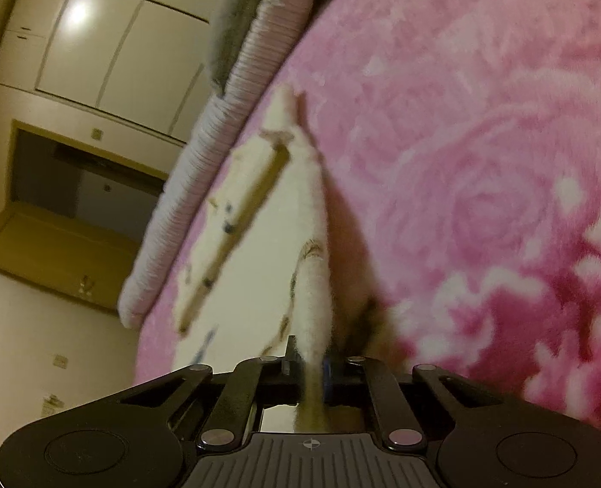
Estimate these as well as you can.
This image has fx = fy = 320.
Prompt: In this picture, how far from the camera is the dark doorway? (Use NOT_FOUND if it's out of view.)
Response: Approximately 2.601 m.

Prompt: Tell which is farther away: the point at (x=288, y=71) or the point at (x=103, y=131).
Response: I'd go with the point at (x=103, y=131).

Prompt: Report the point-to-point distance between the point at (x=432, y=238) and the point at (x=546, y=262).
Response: Somewhere around 0.074 m.

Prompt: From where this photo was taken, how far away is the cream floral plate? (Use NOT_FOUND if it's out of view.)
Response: NOT_FOUND

